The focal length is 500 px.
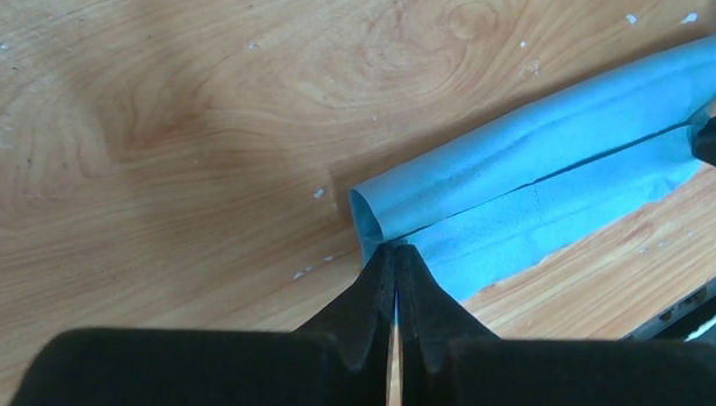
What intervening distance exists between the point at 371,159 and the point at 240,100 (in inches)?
1.50

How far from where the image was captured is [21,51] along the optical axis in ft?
0.330

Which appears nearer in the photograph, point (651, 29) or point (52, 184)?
point (52, 184)

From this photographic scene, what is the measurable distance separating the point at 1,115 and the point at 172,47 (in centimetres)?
3.5

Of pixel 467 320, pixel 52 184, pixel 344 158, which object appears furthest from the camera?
pixel 344 158

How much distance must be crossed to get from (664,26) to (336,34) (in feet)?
0.360

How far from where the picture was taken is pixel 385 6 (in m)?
0.120

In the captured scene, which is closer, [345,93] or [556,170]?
[345,93]

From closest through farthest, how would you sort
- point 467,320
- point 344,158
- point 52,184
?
point 467,320 → point 52,184 → point 344,158

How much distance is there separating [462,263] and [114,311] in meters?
0.099

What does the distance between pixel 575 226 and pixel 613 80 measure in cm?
5.1

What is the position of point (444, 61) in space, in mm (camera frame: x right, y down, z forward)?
(23, -38, 131)

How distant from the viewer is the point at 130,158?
11.6cm

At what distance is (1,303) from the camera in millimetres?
121

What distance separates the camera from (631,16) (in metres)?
0.145

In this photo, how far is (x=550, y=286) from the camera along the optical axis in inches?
7.42

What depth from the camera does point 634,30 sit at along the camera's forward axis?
0.148 meters

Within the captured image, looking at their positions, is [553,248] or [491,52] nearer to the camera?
[491,52]

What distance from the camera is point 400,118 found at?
5.29 inches

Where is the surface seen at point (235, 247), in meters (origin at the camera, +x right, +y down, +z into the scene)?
(-0.032, 0.011, 0.135)

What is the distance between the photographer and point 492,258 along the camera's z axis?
164mm

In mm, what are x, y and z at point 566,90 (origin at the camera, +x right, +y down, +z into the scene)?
(64, -34, 147)
